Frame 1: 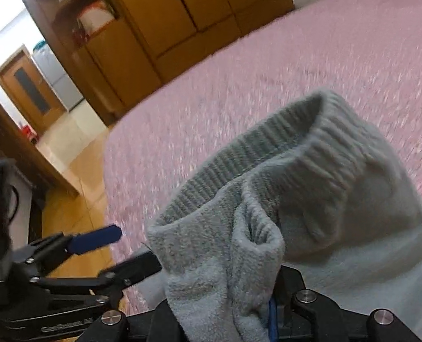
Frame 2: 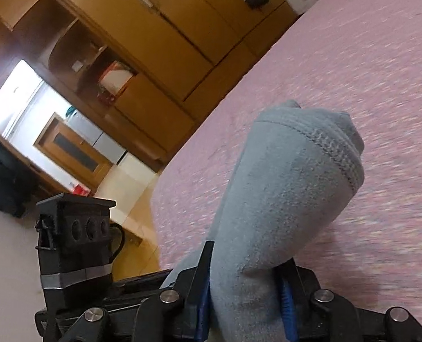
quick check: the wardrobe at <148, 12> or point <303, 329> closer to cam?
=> point <303, 329>
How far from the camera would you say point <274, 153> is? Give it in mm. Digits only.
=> 82
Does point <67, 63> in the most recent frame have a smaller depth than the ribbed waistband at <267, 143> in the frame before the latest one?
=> no
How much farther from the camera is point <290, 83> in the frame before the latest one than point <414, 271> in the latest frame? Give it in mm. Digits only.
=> 204
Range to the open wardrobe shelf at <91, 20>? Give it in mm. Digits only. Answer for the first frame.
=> 1388
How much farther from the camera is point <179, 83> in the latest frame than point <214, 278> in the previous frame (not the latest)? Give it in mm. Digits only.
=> 1676
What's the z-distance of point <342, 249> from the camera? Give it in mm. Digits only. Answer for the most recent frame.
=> 180
